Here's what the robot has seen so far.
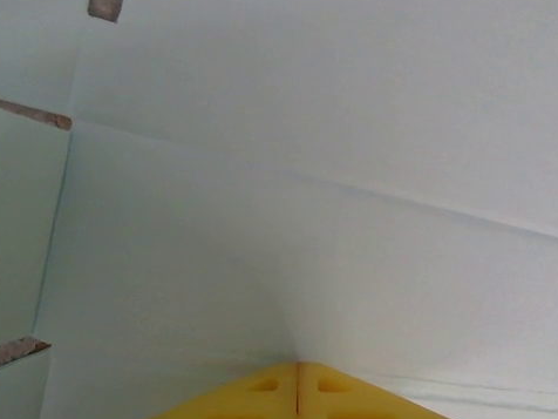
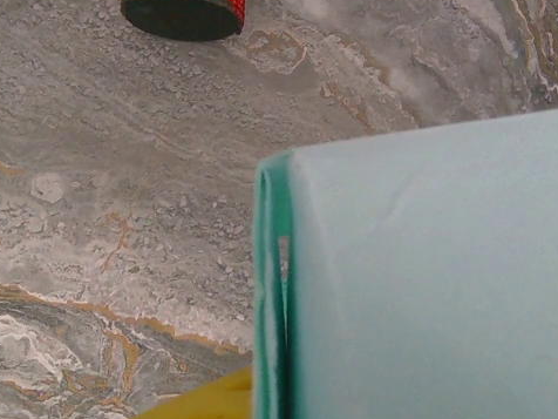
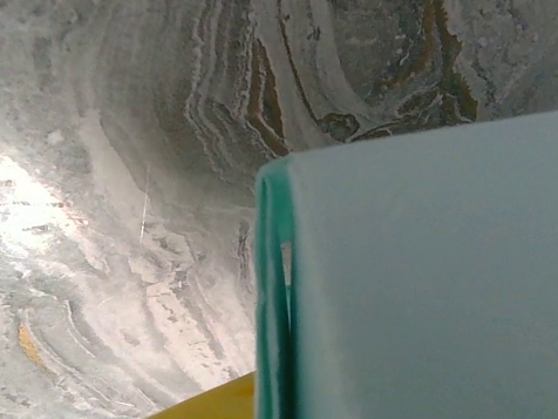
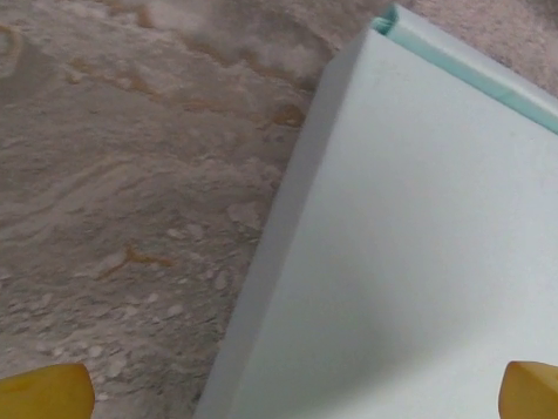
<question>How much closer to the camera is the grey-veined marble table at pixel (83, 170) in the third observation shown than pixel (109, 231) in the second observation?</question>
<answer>0.073 meters.</answer>
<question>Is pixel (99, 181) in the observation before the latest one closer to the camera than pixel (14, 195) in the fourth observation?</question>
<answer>Yes.</answer>
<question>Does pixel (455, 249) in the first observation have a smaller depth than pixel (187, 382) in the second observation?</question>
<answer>Yes.</answer>
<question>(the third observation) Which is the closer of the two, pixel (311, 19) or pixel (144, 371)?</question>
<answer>Pixel (311, 19).</answer>
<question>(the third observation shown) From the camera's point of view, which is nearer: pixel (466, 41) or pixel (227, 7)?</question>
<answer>Pixel (227, 7).</answer>
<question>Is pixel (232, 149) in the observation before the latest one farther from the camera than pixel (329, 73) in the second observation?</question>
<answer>No.</answer>
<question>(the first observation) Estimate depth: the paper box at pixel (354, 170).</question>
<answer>About 0.094 meters.</answer>
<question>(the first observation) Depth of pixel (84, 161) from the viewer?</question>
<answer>About 0.082 meters.</answer>
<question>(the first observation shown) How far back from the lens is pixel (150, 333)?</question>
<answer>About 0.088 meters.</answer>
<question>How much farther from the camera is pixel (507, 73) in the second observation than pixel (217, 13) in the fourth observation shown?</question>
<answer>0.057 meters.</answer>
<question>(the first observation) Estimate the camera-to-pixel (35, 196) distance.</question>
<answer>About 0.082 meters.</answer>
